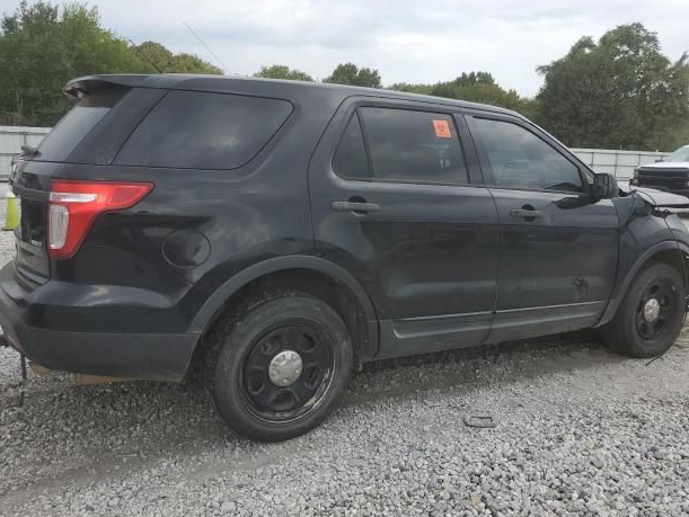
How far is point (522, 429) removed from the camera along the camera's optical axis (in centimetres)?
337

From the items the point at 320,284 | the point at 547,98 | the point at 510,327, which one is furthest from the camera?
the point at 547,98

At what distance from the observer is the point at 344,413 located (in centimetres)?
354

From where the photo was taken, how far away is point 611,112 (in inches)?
1852

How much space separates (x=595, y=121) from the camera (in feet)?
154

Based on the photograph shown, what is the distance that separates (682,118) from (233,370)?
5493 cm

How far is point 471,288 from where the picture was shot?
141 inches

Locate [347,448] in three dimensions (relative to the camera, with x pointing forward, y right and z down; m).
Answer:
(3.13, 0.02, 0.98)

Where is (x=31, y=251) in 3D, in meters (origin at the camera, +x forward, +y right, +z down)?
(2.87, -1.47, -0.03)

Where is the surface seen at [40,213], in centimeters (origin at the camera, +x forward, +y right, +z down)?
(273, -136, -20)

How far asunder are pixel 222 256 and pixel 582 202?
8.24ft

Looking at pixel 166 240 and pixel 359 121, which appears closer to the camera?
pixel 166 240

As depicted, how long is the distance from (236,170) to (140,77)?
0.65 metres

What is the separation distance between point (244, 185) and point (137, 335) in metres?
0.84

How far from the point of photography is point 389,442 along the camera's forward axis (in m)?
3.20

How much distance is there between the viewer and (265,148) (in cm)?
298

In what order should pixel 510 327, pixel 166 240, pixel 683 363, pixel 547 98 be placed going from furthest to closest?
pixel 547 98, pixel 683 363, pixel 510 327, pixel 166 240

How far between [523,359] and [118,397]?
283 cm

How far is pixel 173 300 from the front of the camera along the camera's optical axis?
9.01 ft

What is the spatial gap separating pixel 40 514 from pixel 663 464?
2.89 m

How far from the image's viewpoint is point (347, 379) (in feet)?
10.9

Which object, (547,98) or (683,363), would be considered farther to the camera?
(547,98)

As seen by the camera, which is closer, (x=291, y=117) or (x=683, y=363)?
(x=291, y=117)
